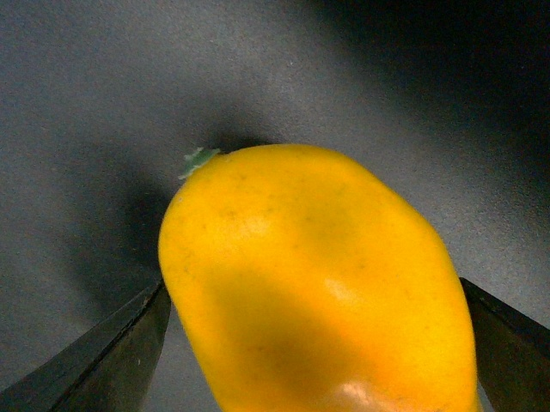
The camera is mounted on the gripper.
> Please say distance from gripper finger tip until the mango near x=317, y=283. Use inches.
Approximately 1.4 in.
